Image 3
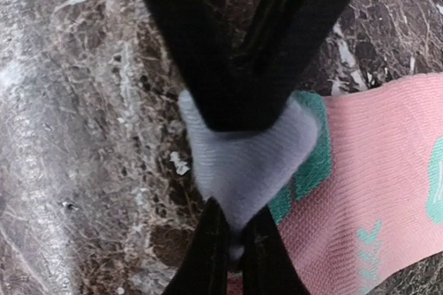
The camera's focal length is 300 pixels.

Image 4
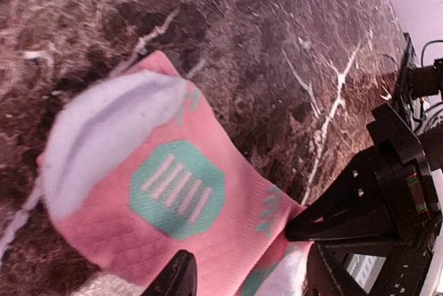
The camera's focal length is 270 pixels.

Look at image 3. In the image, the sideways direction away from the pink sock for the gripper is left.
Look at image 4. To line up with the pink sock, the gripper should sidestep left.
